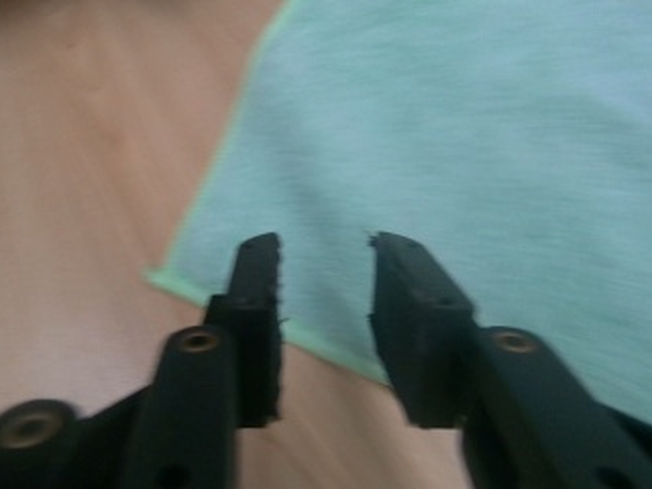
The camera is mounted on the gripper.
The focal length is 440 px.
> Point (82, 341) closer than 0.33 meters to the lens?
yes
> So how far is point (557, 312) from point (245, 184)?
approx. 0.121 meters
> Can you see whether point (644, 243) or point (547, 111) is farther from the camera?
point (547, 111)
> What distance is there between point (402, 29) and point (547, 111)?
approx. 0.075 meters
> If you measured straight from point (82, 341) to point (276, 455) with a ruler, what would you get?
approx. 0.083 meters
